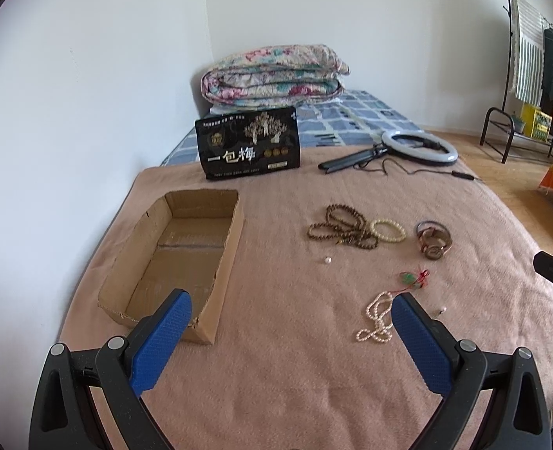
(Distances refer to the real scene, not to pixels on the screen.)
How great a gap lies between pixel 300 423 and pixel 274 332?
0.386 ft

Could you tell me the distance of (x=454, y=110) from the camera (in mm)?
1441

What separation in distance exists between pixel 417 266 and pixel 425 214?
139 millimetres

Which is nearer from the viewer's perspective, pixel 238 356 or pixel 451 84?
pixel 238 356

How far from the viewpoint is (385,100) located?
147.5 cm

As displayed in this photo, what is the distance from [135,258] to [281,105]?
3.408 ft

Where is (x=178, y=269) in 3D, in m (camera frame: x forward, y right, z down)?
(0.362, -0.157, 0.070)

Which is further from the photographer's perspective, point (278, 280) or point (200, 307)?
point (278, 280)

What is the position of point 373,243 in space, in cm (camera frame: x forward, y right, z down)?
(36.9, 15.7, 3.0)

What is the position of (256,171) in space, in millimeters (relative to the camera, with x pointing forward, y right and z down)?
(562, -47, -125)

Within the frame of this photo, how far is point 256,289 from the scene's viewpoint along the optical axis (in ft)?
1.077

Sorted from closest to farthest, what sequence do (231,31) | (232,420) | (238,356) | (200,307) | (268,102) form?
(232,420) < (238,356) < (200,307) < (268,102) < (231,31)

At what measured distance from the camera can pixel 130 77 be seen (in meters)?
0.529

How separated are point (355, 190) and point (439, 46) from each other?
1759mm

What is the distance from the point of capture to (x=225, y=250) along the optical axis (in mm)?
312

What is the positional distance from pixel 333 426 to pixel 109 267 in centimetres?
44.4

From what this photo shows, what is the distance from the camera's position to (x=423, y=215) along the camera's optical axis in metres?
0.403

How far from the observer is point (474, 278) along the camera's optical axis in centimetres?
28.0

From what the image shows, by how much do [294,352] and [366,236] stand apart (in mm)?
220

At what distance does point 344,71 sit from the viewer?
97.8 centimetres

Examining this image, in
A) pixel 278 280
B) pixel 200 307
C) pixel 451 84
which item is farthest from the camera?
pixel 451 84

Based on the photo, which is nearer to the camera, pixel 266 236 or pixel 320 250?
pixel 320 250

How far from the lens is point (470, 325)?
0.749 feet
